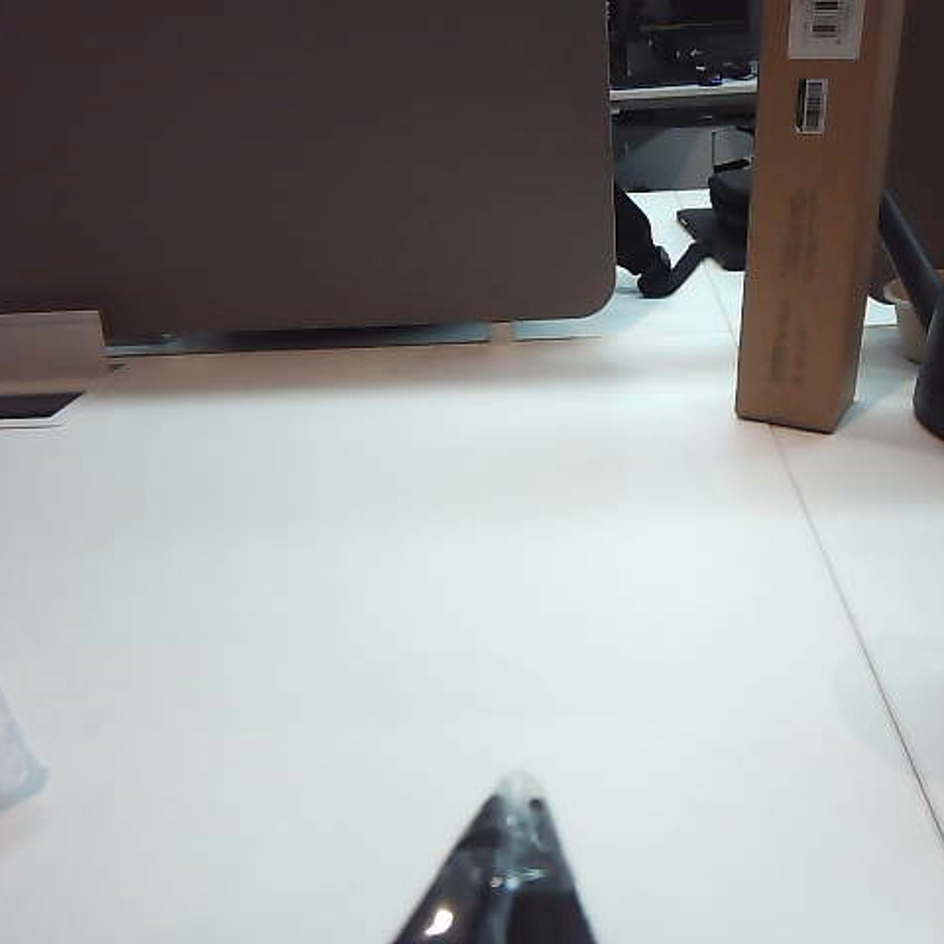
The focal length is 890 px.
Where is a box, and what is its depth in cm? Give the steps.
Position in the image: (828, 50)
Opposite edges: (751, 206), (876, 217)
Apparent span = sqrt((876 - 751)**2 + (217 - 206)**2) = 125 px
True span ~ 7.5 cm
Distance from the camera = focal length * true span / apparent span = 890 * 7.5 / 125 = 53.4 cm
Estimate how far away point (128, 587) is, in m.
0.449
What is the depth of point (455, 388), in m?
0.691
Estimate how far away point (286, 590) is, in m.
0.442
